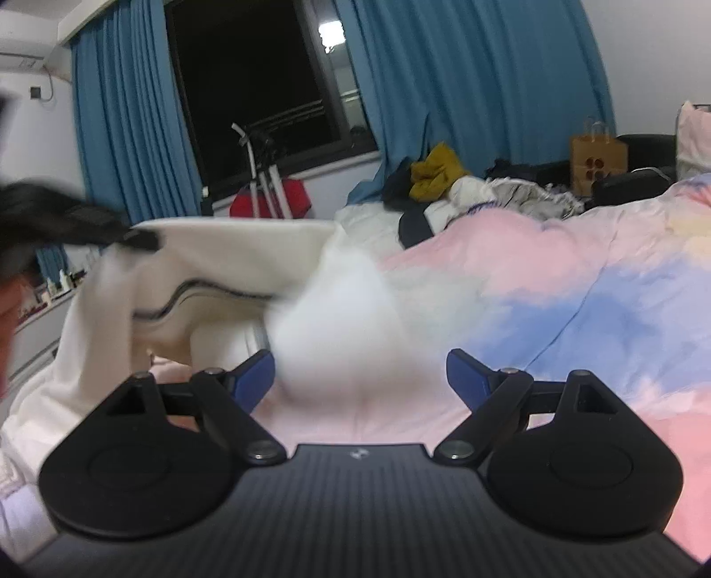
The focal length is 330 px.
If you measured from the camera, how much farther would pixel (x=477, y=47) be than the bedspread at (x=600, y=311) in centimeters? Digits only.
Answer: 90.1
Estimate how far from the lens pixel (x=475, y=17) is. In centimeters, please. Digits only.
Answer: 112.1
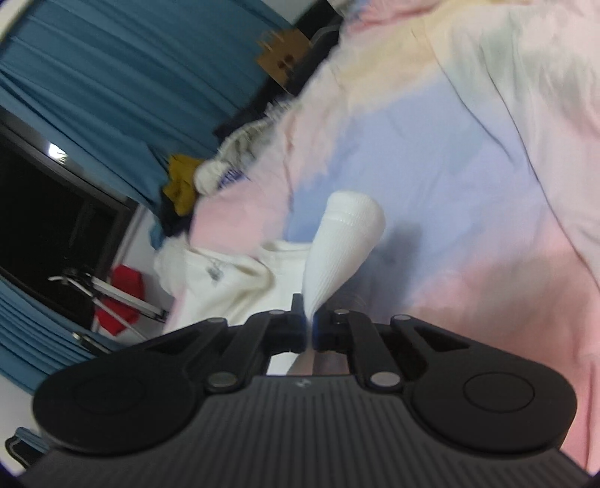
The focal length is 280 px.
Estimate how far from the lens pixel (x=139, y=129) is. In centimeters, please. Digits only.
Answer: 118.8
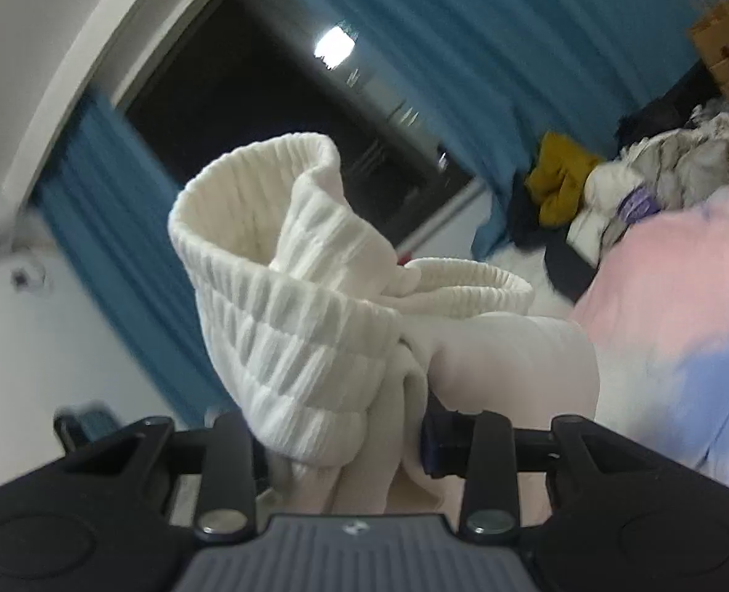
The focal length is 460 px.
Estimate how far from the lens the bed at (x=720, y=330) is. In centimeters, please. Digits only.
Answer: 34.7
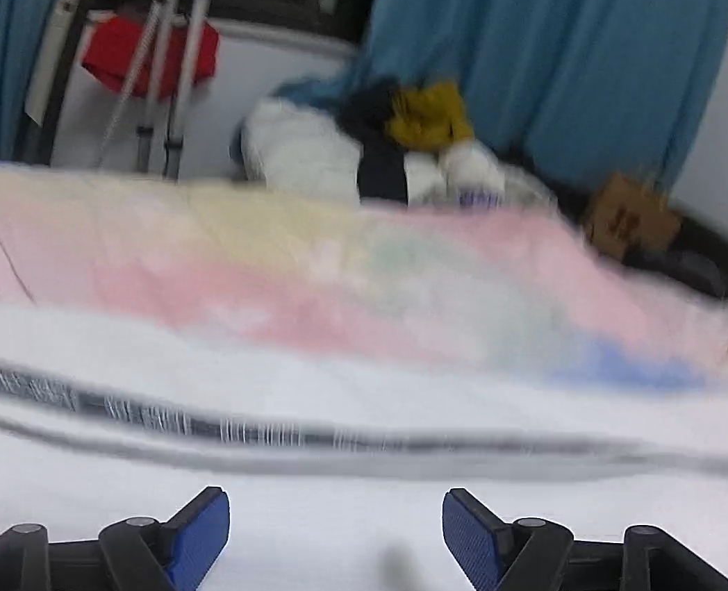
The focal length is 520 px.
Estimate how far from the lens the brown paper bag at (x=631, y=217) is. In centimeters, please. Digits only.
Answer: 160.2
